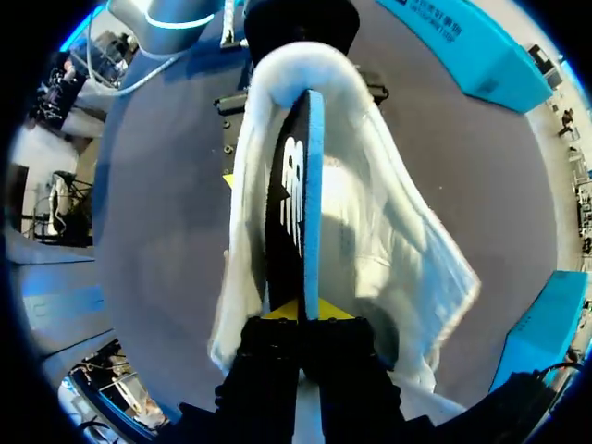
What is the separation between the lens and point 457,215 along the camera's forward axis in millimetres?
168

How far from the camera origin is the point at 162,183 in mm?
170

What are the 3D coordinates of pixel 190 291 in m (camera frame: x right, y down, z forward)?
(-0.122, 0.066, 0.165)

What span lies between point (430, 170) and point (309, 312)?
182 millimetres

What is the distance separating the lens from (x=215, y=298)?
0.17 m

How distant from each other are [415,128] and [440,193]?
0.08 m

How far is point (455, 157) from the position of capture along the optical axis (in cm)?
17.1

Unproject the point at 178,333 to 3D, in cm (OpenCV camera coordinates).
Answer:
(-14.9, 12.2, 16.2)

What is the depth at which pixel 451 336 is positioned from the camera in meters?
0.16

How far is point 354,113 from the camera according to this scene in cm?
8.1

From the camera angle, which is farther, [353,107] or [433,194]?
[433,194]

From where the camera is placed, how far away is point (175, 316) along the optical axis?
16.3 cm

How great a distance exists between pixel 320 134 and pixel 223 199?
0.13 m

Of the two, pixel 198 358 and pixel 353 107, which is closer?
pixel 353 107

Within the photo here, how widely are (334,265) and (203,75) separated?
294 mm

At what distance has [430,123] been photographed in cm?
17.3
